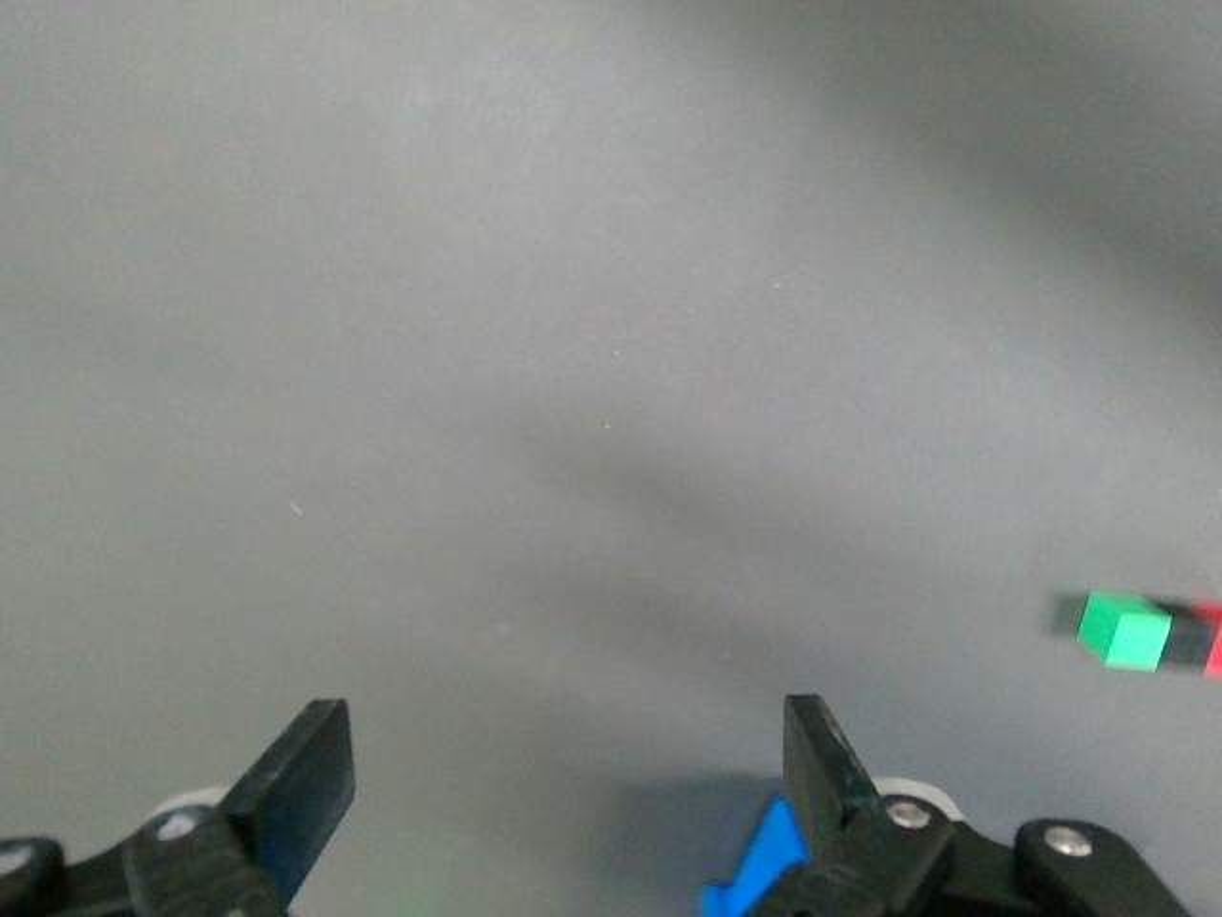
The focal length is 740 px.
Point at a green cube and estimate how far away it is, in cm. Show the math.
Position in the image: (1121, 629)
Endpoints: (1115, 666), (1133, 595)
Span in pixels = sqrt((1133 - 1115)^2 + (666 - 595)^2) = 73 px
Real span ≈ 5.2 cm
Depth = focal length * real span / span in pixels = 740 * 5.2 / 73 = 52.7 cm
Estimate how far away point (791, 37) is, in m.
0.419
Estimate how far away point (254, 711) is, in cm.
53.1
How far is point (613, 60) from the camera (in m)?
0.420
